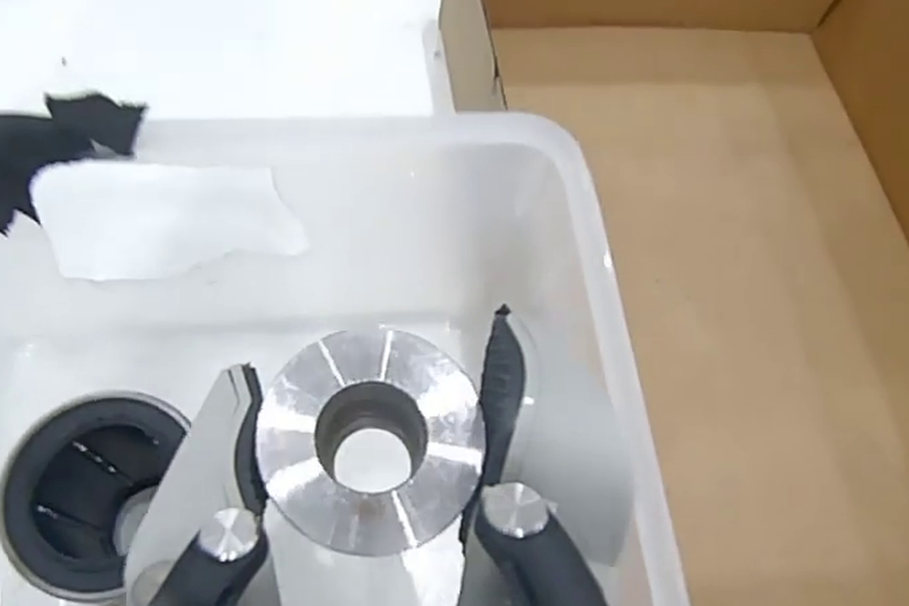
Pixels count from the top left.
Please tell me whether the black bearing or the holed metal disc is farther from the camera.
the black bearing
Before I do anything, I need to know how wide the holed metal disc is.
3.8 centimeters
